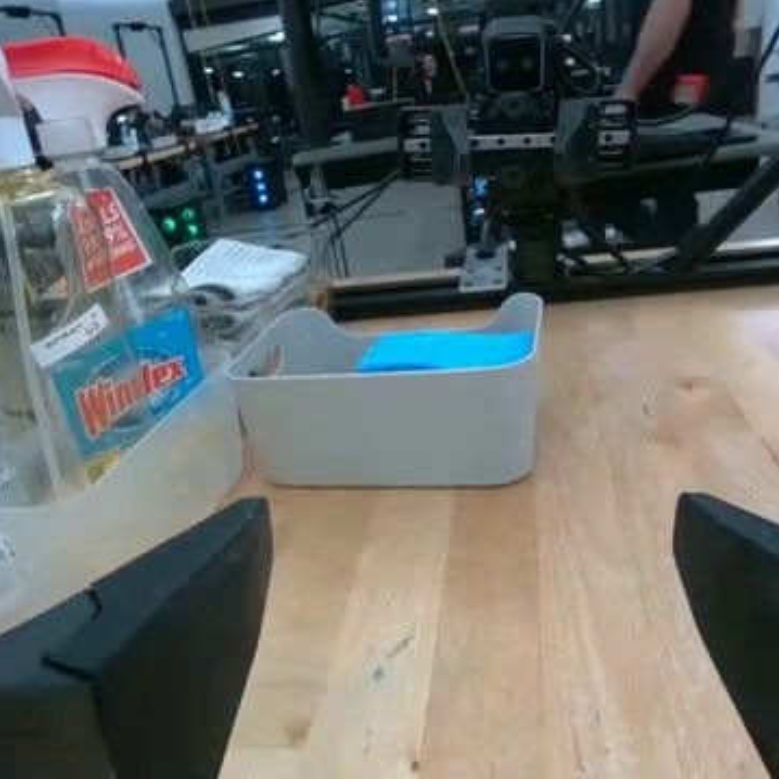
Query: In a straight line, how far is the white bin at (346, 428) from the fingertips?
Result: Roughly 32 centimetres.
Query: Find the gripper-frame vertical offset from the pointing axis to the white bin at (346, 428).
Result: Down by 11 centimetres.
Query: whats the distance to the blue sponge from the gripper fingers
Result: Roughly 33 centimetres.
